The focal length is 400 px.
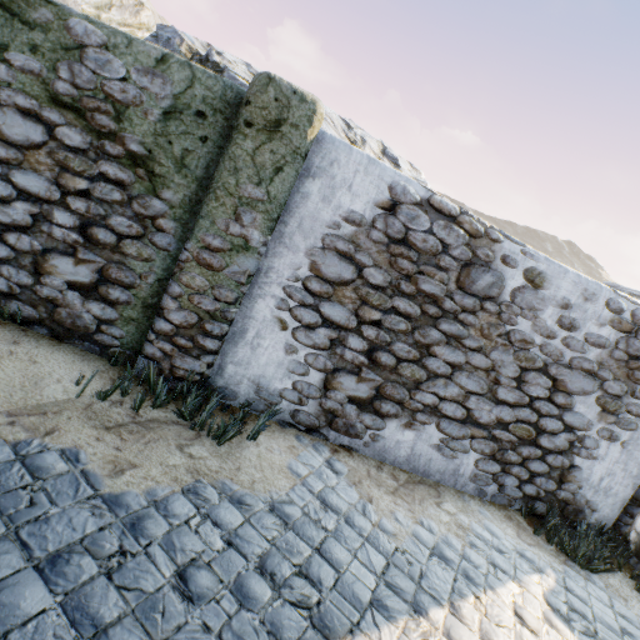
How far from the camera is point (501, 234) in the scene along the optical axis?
4182 millimetres

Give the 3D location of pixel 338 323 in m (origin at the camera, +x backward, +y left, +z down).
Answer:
(-4.30, -0.20, 0.01)

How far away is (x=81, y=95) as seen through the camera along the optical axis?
3.48m

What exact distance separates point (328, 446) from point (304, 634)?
2.10 m

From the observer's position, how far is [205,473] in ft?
11.1

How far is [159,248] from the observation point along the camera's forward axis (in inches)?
154

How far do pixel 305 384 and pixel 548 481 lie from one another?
3.35m

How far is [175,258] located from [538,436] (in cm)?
465

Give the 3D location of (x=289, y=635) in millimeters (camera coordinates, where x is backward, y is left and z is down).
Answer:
(-2515, 178, 1837)

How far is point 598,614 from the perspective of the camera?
13.3 ft

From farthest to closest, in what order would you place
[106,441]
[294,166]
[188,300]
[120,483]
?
[188,300] > [294,166] > [106,441] > [120,483]

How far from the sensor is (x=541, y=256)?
4.29 m

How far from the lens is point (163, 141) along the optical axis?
363 cm

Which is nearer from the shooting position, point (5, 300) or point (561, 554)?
point (5, 300)

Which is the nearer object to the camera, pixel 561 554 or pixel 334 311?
pixel 334 311

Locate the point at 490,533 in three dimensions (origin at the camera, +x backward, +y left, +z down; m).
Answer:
(-4.50, -1.85, 2.27)

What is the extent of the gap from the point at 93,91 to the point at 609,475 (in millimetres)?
7165

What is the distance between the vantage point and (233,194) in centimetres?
368

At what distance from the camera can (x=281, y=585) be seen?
279 cm

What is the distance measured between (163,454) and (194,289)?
1499 millimetres

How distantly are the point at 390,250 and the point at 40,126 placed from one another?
137 inches

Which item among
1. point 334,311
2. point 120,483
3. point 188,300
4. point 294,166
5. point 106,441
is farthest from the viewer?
point 334,311

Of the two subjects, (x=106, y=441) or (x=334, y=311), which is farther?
(x=334, y=311)
